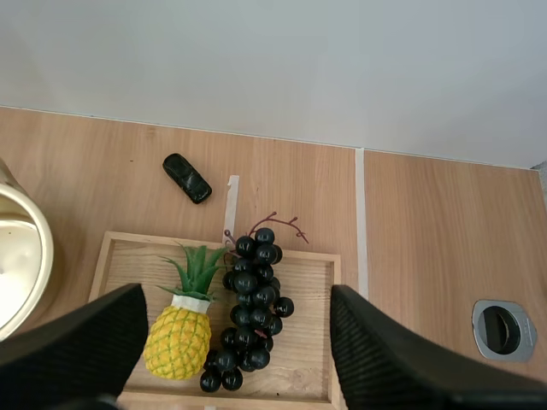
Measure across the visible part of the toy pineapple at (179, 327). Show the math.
True size ≈ 12.0 cm
Endpoints: (171, 378), (193, 247)
Apparent size = √((193 − 171)² + (378 − 247)²) = 133 px
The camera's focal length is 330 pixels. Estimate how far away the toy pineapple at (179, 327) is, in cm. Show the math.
Distance from the camera = focal length × true size / apparent size = 330 × 12.0 / 133 = 29.8 cm
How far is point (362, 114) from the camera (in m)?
0.38
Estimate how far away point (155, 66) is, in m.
0.33
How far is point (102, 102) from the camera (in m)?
0.39
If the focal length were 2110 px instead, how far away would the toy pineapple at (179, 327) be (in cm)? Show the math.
Distance from the camera = focal length × true size / apparent size = 2110 × 12.0 / 133 = 190.4 cm
